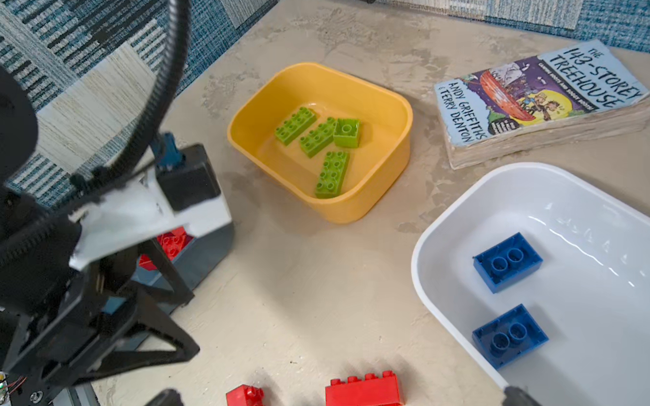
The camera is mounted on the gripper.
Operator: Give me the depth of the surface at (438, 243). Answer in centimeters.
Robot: Roughly 30.4 cm from the viewpoint.
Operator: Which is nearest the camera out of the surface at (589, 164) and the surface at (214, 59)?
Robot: The surface at (589, 164) is closest.
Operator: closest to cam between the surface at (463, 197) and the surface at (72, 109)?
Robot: The nearer one is the surface at (463, 197).
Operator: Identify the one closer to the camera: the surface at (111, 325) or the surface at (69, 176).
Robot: It looks like the surface at (111, 325) is nearer.
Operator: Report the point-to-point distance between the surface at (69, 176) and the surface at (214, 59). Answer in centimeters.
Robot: About 39.2 cm.
